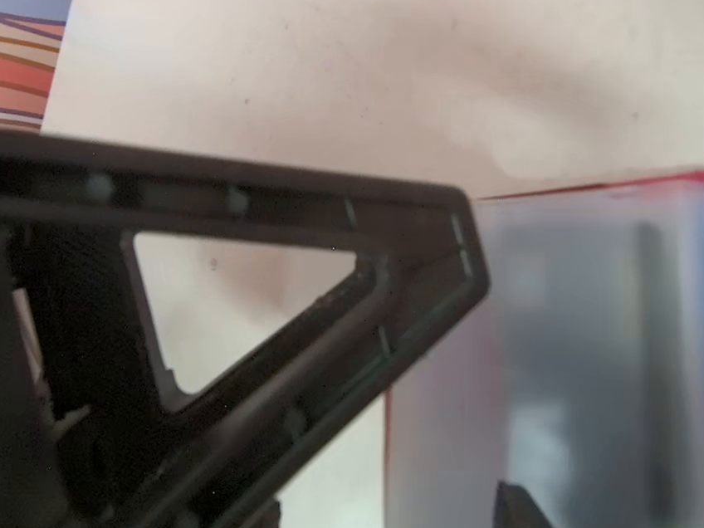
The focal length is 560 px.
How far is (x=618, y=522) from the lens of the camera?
10.1 cm

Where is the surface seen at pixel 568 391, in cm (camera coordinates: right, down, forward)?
(4.2, 2.2, 10.9)

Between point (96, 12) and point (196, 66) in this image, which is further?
point (96, 12)

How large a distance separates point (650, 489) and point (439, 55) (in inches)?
4.18

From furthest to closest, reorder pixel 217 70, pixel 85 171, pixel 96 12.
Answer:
pixel 96 12 > pixel 217 70 > pixel 85 171

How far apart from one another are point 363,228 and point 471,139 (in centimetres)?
7.7

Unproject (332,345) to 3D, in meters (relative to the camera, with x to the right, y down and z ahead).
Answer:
(-0.002, 0.009, 0.071)

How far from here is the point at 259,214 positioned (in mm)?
68

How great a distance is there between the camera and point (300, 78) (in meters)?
0.193

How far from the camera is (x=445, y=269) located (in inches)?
2.94

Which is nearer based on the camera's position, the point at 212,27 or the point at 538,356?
the point at 538,356

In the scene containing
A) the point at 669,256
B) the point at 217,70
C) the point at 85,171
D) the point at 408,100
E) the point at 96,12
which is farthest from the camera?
the point at 96,12

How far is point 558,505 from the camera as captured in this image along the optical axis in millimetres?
109

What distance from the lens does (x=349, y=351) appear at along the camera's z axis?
0.073m

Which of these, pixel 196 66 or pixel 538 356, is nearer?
pixel 538 356

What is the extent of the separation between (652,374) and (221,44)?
20.7cm

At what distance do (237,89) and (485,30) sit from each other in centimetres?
11.8

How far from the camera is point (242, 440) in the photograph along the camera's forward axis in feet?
0.224

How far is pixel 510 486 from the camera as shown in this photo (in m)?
0.098

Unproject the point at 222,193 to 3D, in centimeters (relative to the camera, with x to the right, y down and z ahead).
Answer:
(-1.5, -0.8, 6.6)

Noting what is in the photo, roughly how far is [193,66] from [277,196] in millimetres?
213

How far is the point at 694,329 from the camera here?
0.094 meters
